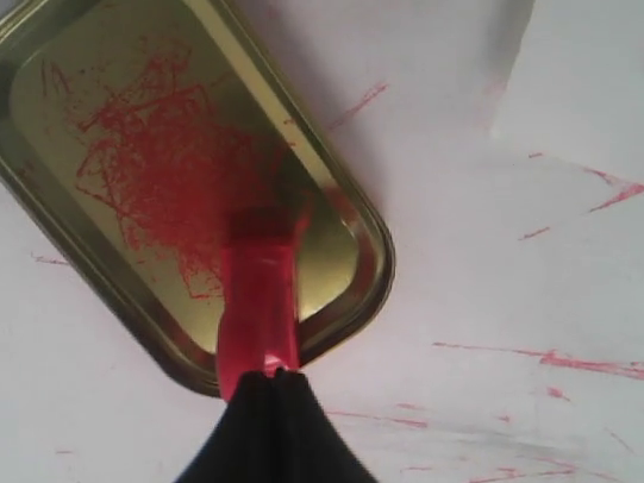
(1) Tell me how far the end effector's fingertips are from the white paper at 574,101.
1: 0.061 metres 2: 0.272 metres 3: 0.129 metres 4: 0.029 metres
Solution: 3: 0.129 metres
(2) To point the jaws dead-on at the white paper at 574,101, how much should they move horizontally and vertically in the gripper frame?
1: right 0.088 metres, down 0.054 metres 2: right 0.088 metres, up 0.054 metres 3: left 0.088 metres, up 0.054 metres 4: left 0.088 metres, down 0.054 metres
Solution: 2: right 0.088 metres, up 0.054 metres
